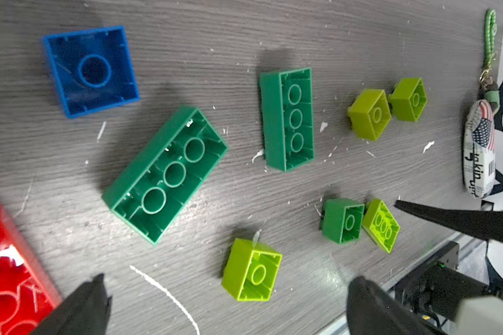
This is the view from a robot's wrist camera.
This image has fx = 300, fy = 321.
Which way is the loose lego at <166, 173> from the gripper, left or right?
left
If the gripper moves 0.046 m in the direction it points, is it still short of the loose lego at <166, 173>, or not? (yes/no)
yes
